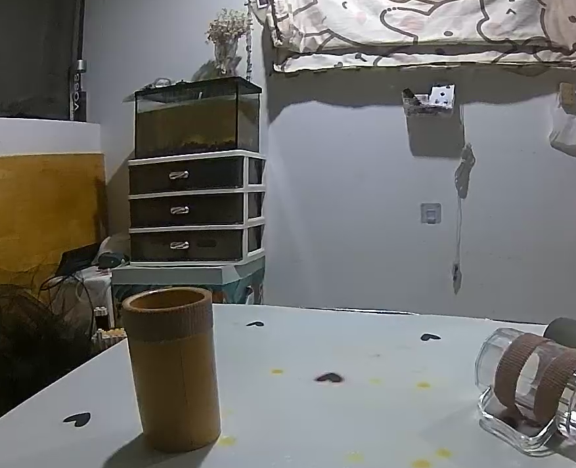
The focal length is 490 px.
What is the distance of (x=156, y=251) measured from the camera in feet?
4.115

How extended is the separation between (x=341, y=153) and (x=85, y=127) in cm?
79.2

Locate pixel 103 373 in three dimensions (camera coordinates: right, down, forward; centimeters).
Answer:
(-21.9, 15.2, 52.9)

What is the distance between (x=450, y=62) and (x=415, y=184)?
356 mm

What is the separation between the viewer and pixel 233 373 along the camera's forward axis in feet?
1.702

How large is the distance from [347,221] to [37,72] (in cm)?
103.6

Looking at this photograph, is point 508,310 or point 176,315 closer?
point 176,315

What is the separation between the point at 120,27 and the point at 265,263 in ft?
3.068

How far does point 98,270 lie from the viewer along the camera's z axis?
50.03 inches

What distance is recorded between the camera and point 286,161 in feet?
4.527

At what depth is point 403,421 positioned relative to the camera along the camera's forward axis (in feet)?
1.306

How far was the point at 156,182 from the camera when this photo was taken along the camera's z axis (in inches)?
48.80

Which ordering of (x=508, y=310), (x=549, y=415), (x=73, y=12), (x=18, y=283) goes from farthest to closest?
1. (x=73, y=12)
2. (x=508, y=310)
3. (x=18, y=283)
4. (x=549, y=415)

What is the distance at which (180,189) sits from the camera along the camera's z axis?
4.016ft

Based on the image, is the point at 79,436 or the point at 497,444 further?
the point at 79,436

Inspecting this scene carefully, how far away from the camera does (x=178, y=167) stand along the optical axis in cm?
122.3

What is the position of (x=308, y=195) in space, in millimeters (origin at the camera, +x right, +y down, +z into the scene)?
(55, -109, 1373)

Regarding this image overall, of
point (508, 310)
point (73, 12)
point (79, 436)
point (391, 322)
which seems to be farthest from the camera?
point (73, 12)

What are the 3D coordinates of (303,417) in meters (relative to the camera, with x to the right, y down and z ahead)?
(0.013, 0.162, 0.413)

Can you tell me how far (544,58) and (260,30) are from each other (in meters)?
0.776

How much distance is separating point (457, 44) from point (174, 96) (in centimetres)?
74.5

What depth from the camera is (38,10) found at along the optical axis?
4.146 feet

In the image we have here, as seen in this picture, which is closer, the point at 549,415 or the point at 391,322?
the point at 549,415
